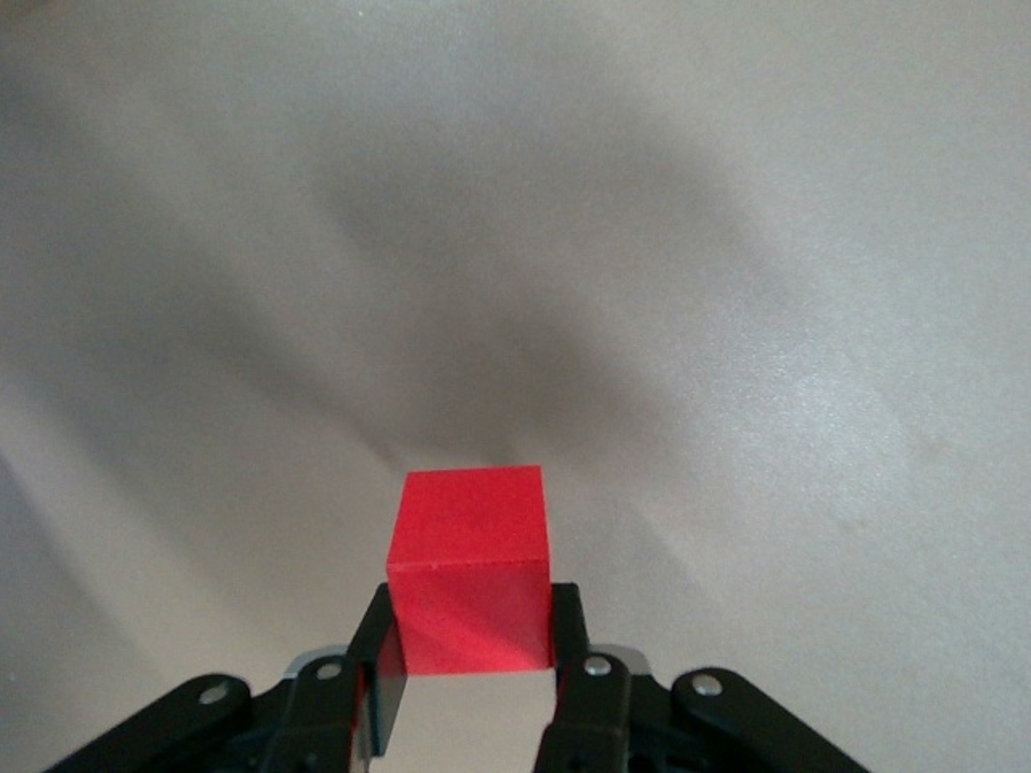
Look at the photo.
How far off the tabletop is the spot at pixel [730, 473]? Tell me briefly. Measured up from the tabletop, the spot at pixel [730, 473] is at 0 centimeters.
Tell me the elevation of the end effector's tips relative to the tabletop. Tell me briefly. To bring its tips level with the tabletop, the hand must descend 6 centimeters.
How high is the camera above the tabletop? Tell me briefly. The camera is 20 centimeters above the tabletop.
